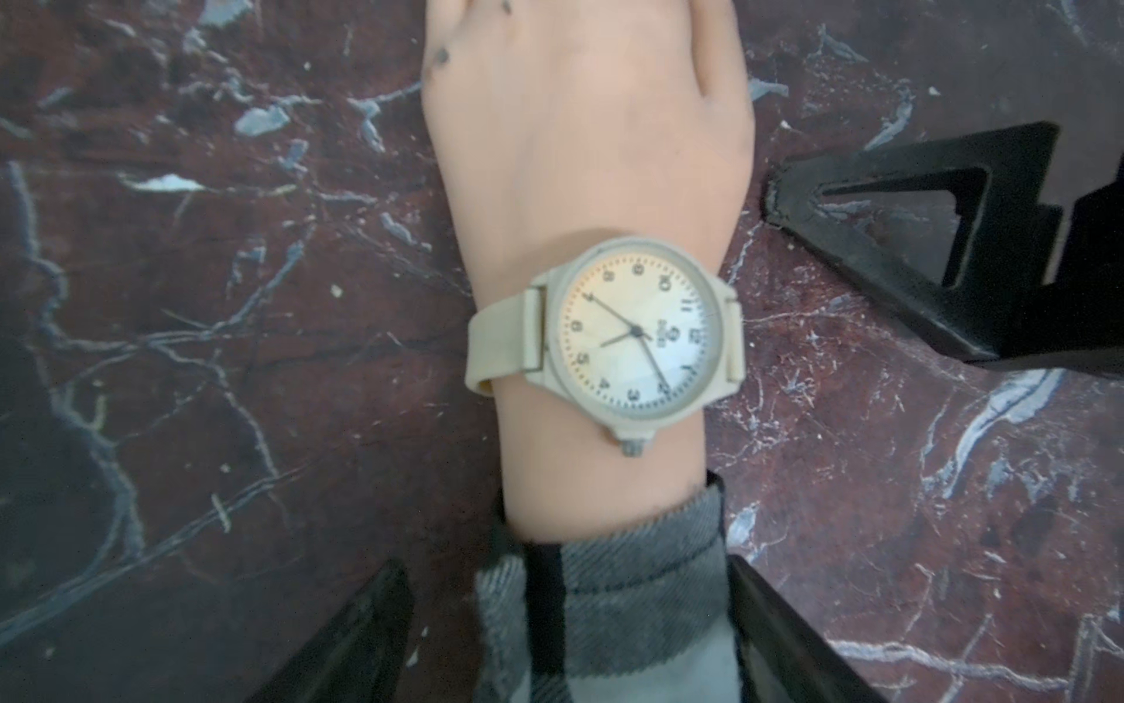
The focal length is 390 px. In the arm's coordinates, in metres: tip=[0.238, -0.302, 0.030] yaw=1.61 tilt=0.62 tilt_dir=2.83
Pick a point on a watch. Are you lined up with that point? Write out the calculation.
Watch: at (618, 330)
Going straight down, the gripper lands at: (544, 544)
Gap right in the image ≈ 0.005 m
Gap up in the image ≈ 0.052 m
Image right, in the arm's axes = (cos(yaw), sin(yaw)) = (cos(1.61), sin(1.61)) = (-0.039, 0.999)
Image up, in the arm's axes = (-sin(yaw), cos(yaw)) = (-0.999, -0.039)
Move = gap right × image right + gap up × image up = 0.005 × (-0.039, 0.999) + 0.052 × (-0.999, -0.039) = (-0.052, 0.003) m
Goal = tip + move = (0.238, -0.302) + (-0.052, 0.003) = (0.186, -0.299) m
Length of the move = √((-0.052)² + 0.003²) = 0.052 m
Lined up (within 0.02 m)? 0.052 ≥ 0.02, so no
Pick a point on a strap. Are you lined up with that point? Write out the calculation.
Strap: at (517, 355)
Going straight down, the gripper lands at: (544, 544)
Gap right in the image ≈ -0.013 m
Gap up in the image ≈ 0.048 m
Image right, in the arm's axes = (cos(yaw), sin(yaw)) = (cos(1.61), sin(1.61)) = (-0.039, 0.999)
Image up, in the arm's axes = (-sin(yaw), cos(yaw)) = (-0.999, -0.039)
Move = gap right × image right + gap up × image up = -0.013 × (-0.039, 0.999) + 0.048 × (-0.999, -0.039) = (-0.047, -0.015) m
Goal = tip + move = (0.238, -0.302) + (-0.047, -0.015) = (0.191, -0.317) m
Length of the move = √((-0.047)² + (-0.015)²) = 0.049 m
Lined up (within 0.02 m)? 0.049 ≥ 0.02, so no
